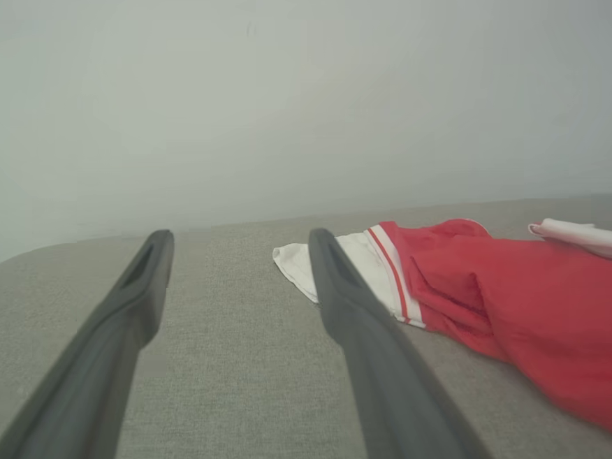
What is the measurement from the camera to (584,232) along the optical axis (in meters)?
0.277

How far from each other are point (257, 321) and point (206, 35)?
0.463 metres

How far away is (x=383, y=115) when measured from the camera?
24.06 inches

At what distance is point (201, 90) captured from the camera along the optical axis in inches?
21.62

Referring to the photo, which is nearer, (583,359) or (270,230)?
(583,359)

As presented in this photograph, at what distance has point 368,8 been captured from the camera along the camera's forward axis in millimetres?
529

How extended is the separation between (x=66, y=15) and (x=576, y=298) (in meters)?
0.709

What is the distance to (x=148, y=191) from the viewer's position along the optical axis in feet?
2.035

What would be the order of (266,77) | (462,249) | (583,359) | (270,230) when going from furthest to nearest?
(266,77), (270,230), (462,249), (583,359)

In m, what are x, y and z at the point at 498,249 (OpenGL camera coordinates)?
(0.151, -0.015, -0.291)

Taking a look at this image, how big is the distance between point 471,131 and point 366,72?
226 mm

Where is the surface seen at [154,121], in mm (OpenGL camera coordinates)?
(-267, 192, -561)

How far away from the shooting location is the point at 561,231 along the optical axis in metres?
0.285

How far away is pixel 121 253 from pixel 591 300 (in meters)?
0.451

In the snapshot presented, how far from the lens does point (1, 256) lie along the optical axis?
64.8cm

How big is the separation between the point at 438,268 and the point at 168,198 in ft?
1.700

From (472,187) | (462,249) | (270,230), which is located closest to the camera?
(462,249)

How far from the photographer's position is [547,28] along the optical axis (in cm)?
58.0

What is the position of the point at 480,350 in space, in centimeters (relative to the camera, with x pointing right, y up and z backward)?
(12.1, -8.4, -25.8)

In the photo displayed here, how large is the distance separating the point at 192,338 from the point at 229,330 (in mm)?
31

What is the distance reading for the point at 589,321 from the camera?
22.9 cm

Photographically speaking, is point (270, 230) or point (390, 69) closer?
point (270, 230)
